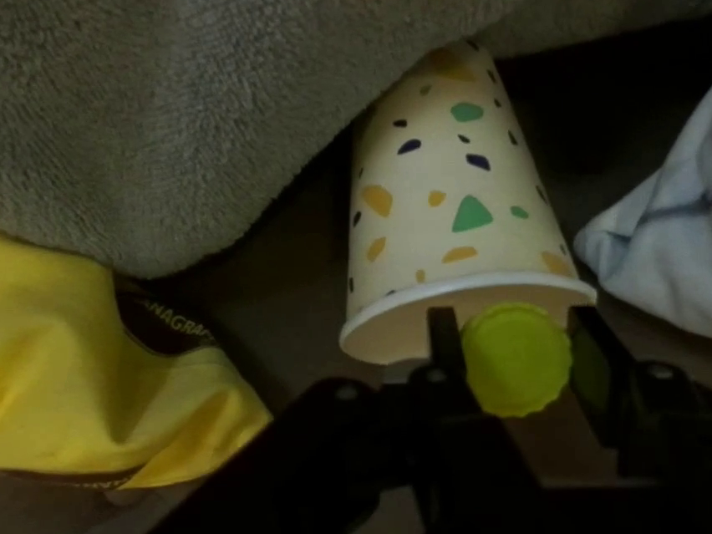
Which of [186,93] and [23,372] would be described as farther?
[23,372]

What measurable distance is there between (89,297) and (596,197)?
0.698ft

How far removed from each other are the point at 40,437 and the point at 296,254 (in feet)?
0.403

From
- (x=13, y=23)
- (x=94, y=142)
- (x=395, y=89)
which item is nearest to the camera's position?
(x=13, y=23)

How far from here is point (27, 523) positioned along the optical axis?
248mm

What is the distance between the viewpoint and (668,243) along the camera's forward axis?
0.210 metres

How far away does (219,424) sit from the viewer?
8.88 inches

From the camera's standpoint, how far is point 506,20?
0.714 ft

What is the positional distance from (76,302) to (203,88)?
8.5 cm

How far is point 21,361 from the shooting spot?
0.198 metres

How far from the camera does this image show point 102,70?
16.9 cm

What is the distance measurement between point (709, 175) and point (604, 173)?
82 millimetres

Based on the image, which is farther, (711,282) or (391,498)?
(391,498)

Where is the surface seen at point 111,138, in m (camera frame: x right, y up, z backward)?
(-0.070, 0.037, -0.183)

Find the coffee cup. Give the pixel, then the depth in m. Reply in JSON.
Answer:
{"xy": [450, 207], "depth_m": 0.196}

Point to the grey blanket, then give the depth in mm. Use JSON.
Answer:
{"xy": [117, 91], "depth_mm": 173}

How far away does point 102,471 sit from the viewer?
8.26 inches

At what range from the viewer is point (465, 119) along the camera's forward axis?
0.206 m

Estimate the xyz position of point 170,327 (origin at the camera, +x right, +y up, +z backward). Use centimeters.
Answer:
(-7.1, -2.3, -24.4)
